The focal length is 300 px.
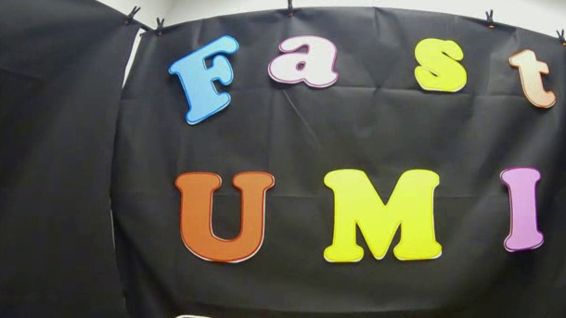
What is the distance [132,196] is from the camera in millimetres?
844

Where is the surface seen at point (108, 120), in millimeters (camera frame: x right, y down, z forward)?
(-569, -159, 831)

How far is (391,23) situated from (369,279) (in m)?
0.91

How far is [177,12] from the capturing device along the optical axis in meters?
1.12

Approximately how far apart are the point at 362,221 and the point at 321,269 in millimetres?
180

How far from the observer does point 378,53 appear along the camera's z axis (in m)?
0.84

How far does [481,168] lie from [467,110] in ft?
0.66

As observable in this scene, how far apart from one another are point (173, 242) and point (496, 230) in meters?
0.94

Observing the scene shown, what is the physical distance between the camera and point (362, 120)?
793mm

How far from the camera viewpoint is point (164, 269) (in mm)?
783

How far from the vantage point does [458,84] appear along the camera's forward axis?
2.531ft

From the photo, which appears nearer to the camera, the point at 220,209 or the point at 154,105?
the point at 220,209

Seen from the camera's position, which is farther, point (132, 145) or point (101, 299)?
point (132, 145)

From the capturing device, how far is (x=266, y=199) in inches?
30.91

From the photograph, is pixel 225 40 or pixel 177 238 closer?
pixel 177 238

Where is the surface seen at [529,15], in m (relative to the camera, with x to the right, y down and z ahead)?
(0.969, -0.778, 0.787)

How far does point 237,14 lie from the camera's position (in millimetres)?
980

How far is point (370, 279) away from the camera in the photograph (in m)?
0.68

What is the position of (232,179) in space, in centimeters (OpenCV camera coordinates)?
(-14.3, 6.2, 82.2)

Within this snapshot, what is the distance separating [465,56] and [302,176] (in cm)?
69.7

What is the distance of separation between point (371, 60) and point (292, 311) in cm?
85.5
